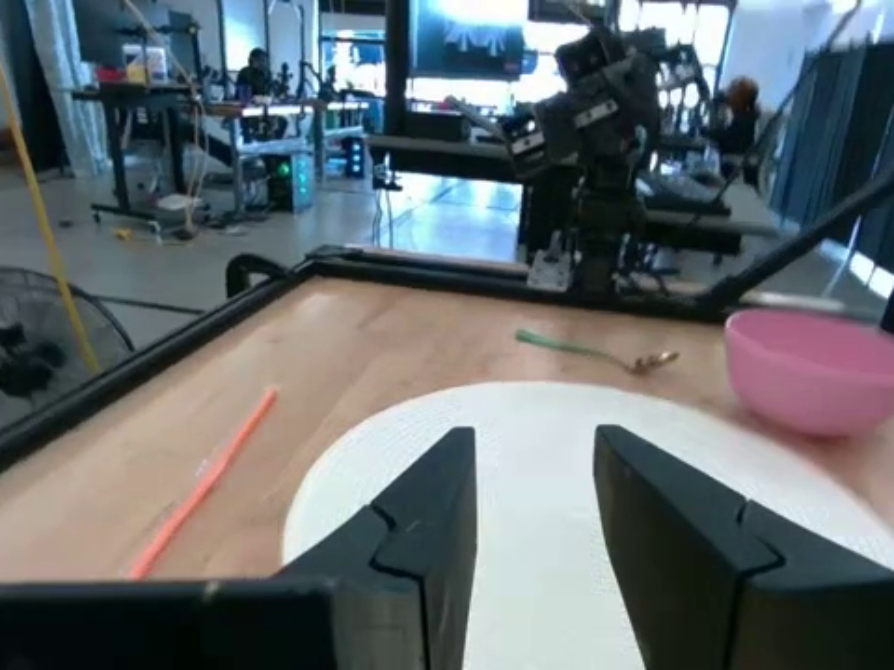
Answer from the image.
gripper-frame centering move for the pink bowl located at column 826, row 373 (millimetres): 242 right / 114 down
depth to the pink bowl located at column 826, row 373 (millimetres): 435
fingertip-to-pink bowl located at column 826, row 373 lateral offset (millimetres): 242 right
